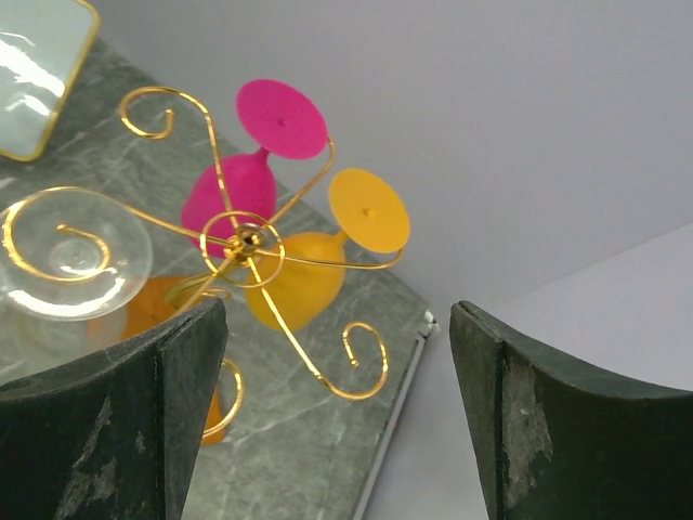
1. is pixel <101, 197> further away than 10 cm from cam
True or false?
true
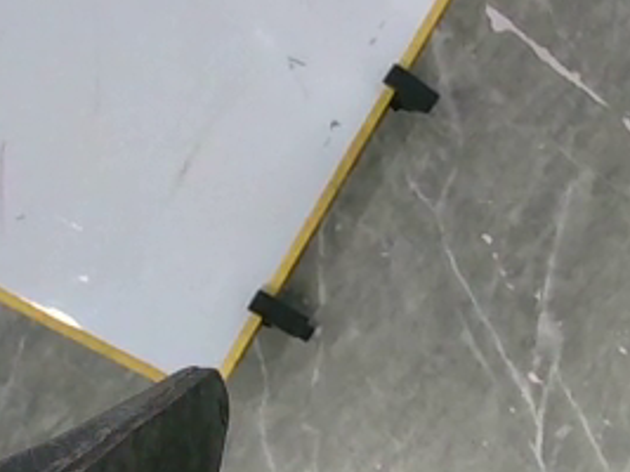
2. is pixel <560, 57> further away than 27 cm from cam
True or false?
true
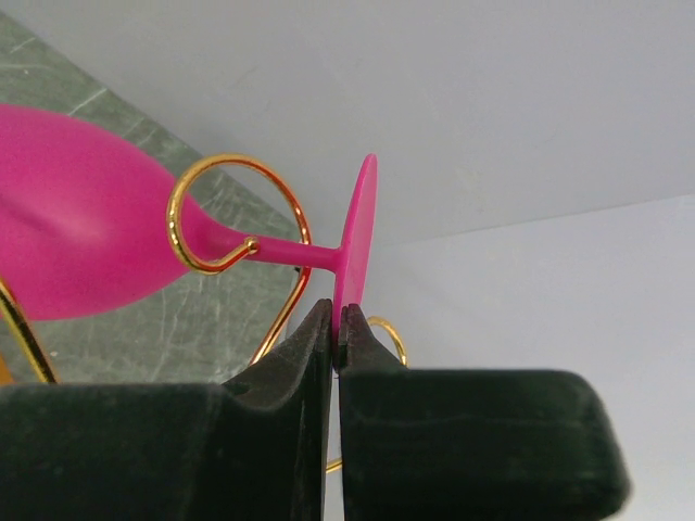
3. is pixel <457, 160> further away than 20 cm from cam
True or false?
true
